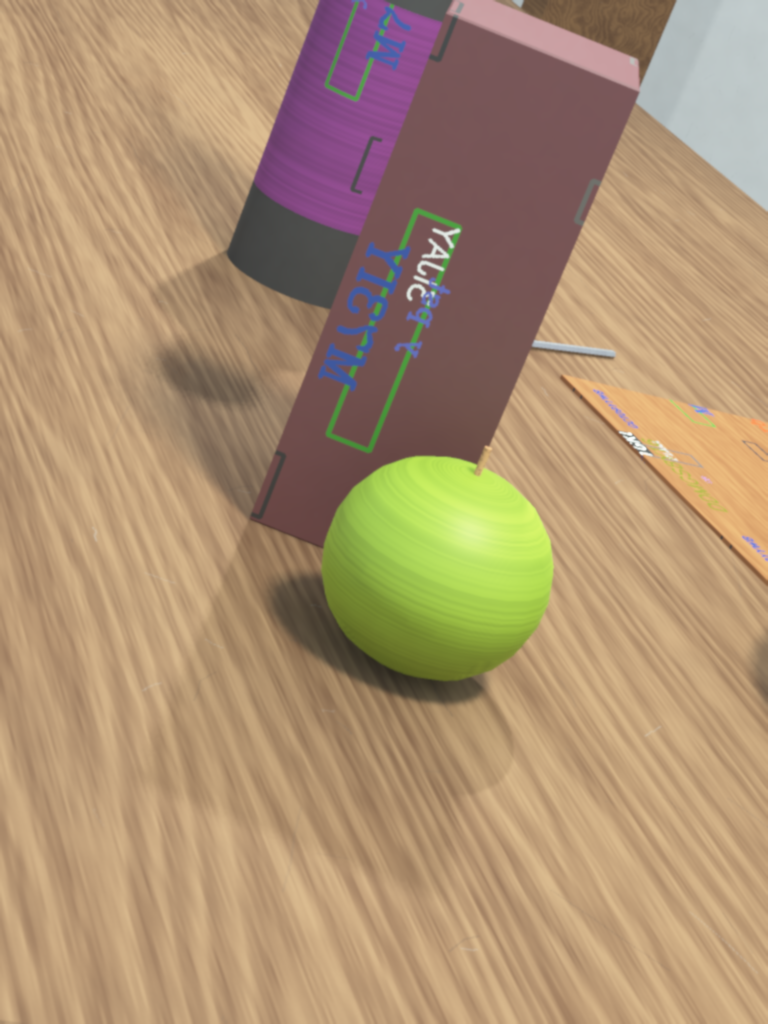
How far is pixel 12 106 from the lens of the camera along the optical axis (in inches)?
49.74

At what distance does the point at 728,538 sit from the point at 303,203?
0.863ft

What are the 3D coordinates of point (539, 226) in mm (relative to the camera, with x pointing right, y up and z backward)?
(54, 100, -809)

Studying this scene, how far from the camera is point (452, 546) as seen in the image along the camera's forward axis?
74.5 cm

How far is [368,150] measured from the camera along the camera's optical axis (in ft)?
3.631

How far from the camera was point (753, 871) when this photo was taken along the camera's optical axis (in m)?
0.747

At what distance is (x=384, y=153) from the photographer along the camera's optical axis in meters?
1.110

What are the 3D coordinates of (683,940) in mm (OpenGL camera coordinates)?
(89, -127, -687)

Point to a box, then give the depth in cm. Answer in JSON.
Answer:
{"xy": [453, 257], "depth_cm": 81.6}

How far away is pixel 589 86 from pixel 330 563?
0.611 ft

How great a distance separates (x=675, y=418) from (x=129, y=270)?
0.295 meters

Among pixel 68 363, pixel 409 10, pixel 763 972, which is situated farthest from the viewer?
pixel 409 10

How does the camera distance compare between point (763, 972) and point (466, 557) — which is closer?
point (763, 972)

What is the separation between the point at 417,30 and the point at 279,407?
0.218 metres

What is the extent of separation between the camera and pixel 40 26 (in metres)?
1.465

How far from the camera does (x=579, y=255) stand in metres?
1.447

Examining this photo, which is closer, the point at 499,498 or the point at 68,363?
the point at 499,498

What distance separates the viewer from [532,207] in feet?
2.649
